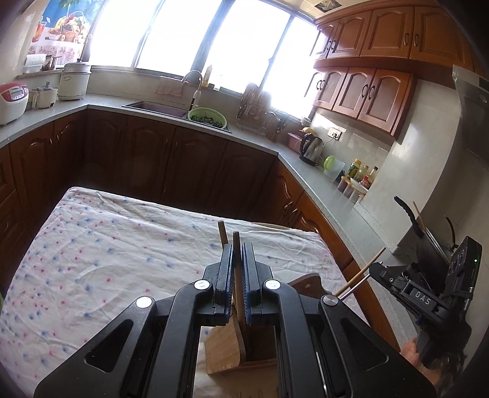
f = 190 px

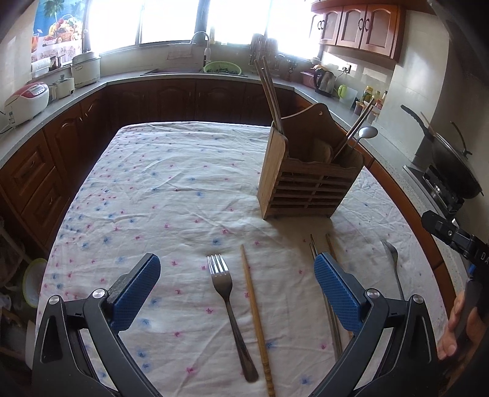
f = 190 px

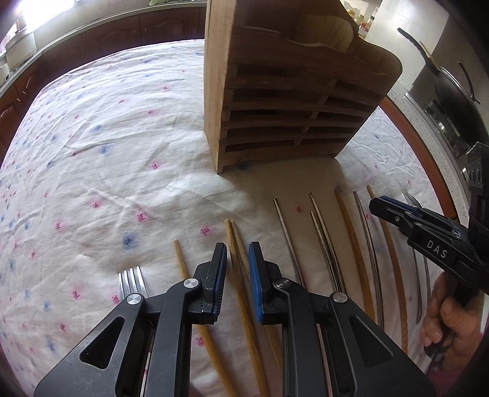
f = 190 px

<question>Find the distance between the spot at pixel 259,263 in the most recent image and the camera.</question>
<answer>The depth is 9.3 cm.</answer>
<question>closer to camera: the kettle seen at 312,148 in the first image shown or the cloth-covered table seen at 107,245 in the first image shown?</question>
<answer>That would be the cloth-covered table.</answer>
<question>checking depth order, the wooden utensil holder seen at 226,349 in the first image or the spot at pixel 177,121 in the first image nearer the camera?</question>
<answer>the wooden utensil holder seen at 226,349 in the first image</answer>
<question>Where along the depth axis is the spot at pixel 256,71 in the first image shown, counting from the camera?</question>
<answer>Roughly 157.7 cm.</answer>
